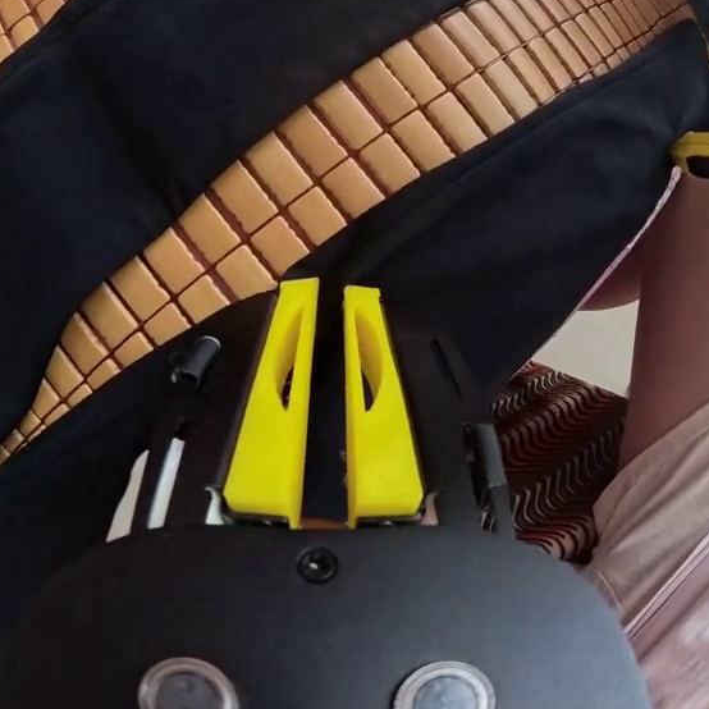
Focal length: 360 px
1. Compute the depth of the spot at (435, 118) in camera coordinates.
roughly 184 millimeters
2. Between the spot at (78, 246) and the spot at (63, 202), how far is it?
roughly 29 millimeters
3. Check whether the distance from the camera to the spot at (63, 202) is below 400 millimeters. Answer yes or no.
yes
